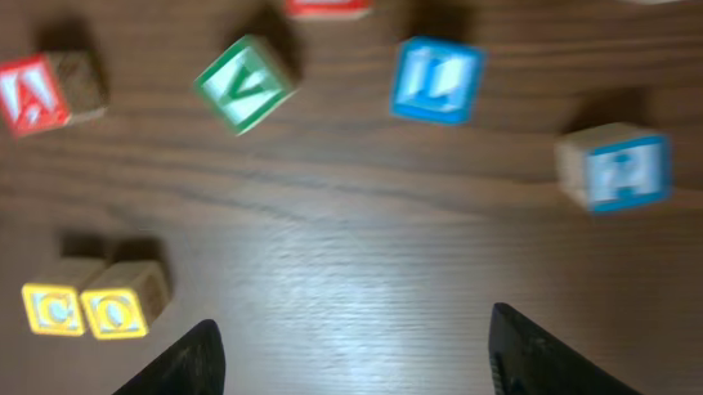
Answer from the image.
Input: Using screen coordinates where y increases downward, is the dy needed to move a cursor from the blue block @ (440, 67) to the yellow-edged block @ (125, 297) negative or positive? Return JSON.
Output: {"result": "positive"}
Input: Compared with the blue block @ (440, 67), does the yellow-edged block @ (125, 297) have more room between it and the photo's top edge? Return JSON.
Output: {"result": "yes"}
